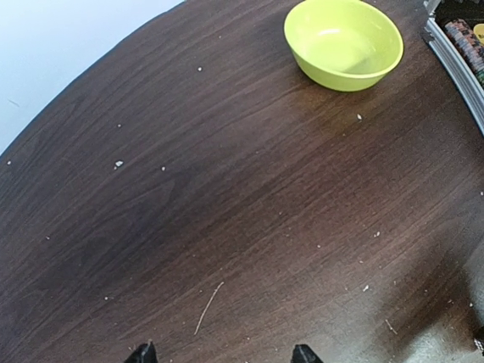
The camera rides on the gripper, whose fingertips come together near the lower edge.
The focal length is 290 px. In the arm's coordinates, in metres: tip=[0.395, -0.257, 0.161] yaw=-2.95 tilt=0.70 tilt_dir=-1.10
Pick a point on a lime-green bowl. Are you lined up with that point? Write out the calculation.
Lime-green bowl: at (345, 44)
Spot straight below the gripper: (261, 314)
Error right in the image ~ 0.104 m
Error up in the image ~ 0.265 m
Image right, in the arm's axes = (cos(yaw), sin(yaw)) = (cos(-2.95), sin(-2.95)) = (-0.982, -0.190)
Image up, in the arm's axes = (-sin(yaw), cos(yaw)) = (0.190, -0.982)
Move = error right * image right + error up * image up = 0.104 * (-0.982, -0.190) + 0.265 * (0.190, -0.982) = (-0.052, -0.280) m
Target = tip + move = (0.395, -0.257) + (-0.052, -0.280) = (0.343, -0.537) m
Distance to move = sqrt((-0.052)**2 + (-0.280)**2) = 0.285 m
Lined up (within 0.02 m)? 0.285 >= 0.02, so no
